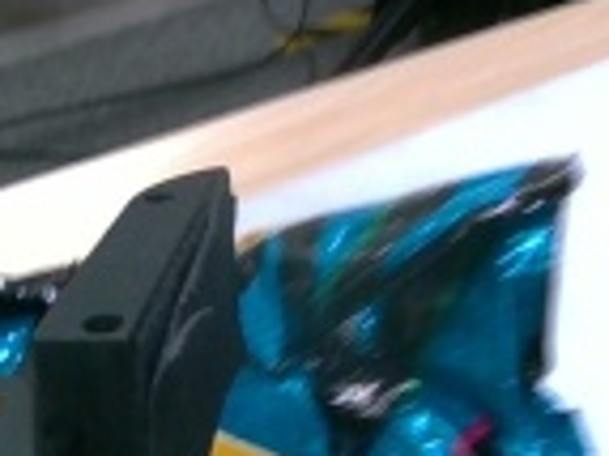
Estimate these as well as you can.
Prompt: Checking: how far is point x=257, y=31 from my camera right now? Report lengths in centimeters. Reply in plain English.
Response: Point x=257, y=31 sits 173.1 centimetres from the camera.

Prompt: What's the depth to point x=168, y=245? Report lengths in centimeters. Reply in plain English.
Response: Relative to the camera, point x=168, y=245 sits at a depth of 8.6 centimetres.

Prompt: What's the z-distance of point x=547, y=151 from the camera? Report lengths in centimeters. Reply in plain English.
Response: The distance between the lens and point x=547, y=151 is 42.6 centimetres.

